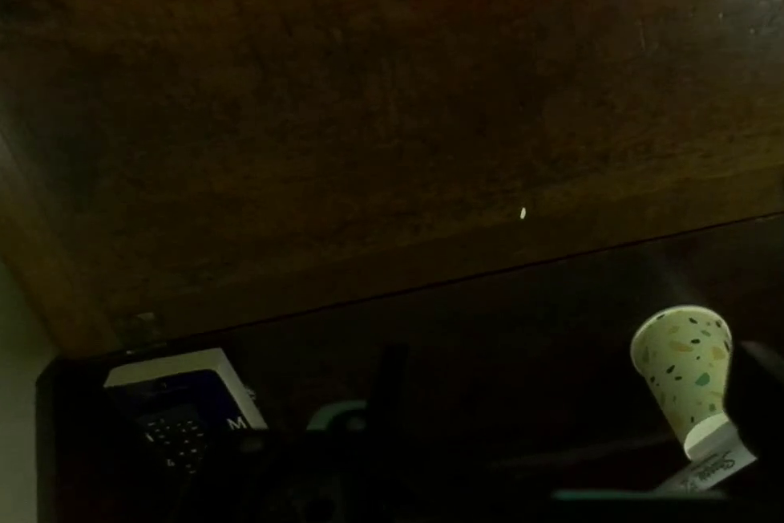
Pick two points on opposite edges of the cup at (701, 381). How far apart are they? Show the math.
True span ~ 11.5 cm
Opposite edges: (660, 311), (733, 433)
Span in pixels = sqrt((733 - 660)**2 + (433 - 311)**2) = 142 px
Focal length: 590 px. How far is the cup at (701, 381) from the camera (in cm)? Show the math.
Depth = focal length * true span / span in pixels = 590 * 11.5 / 142 = 47.8 cm
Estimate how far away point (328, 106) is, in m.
0.419
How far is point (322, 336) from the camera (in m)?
0.516
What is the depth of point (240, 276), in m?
0.491
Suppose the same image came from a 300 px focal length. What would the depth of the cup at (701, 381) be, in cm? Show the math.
Depth = focal length * true span / span in pixels = 300 * 11.5 / 142 = 24.3 cm
